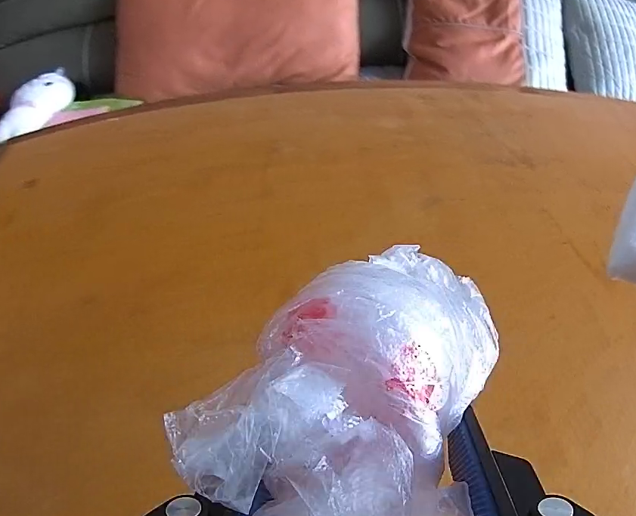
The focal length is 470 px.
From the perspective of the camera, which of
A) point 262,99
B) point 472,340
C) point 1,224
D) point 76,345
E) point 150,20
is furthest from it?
point 150,20

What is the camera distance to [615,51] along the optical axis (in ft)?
3.075

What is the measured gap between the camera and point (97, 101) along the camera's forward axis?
93.9 cm

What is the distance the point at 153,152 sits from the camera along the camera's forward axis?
1.144ft

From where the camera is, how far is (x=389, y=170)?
1.065 ft

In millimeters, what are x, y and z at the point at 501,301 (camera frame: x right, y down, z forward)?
(101, 22, 243)

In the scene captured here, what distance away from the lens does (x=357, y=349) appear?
0.089 m

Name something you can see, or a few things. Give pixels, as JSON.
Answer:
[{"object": "crumpled clear plastic bag", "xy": [362, 455]}]

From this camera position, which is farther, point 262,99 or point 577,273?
point 262,99

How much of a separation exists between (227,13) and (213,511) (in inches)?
40.33

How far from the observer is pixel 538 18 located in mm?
929

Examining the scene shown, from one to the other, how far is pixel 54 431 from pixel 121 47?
0.982 meters

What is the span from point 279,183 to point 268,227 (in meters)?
0.044

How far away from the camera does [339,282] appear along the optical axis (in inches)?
3.95

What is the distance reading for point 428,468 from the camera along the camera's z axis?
80mm

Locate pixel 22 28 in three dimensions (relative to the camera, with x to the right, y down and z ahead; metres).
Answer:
(-0.790, -0.629, 0.945)

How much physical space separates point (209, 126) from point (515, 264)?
10.22 inches

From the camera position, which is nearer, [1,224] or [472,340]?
[472,340]
